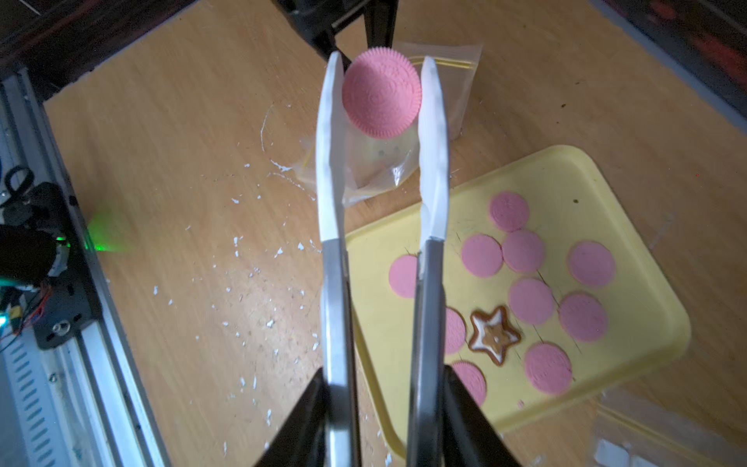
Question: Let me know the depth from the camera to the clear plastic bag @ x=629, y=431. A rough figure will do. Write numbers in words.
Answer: Twenty-four centimetres

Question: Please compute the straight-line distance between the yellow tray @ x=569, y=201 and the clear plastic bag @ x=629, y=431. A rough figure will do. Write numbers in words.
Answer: Twenty-one centimetres

